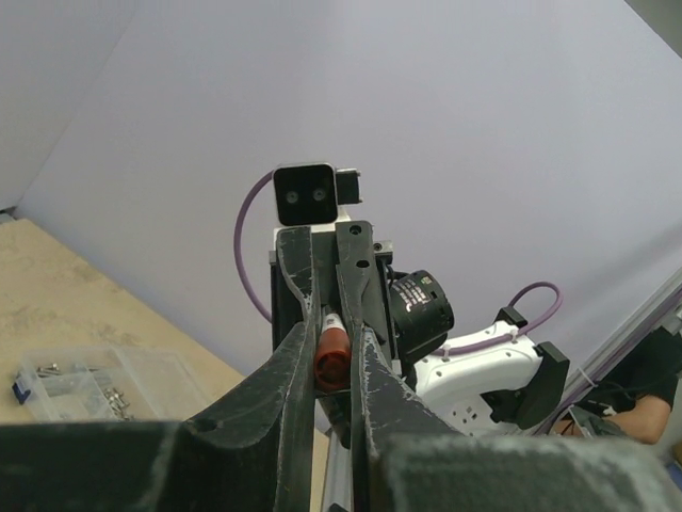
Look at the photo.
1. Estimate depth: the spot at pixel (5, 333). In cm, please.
The depth is 61.8 centimetres.
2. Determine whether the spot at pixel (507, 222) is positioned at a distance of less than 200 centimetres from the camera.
Yes.
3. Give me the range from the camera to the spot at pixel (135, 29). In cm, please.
Somewhere near 79.3 centimetres.
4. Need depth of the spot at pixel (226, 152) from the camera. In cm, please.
About 82.5 centimetres.
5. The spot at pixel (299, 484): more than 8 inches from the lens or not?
No.
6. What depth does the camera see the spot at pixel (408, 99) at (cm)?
Close to 77.6 centimetres.
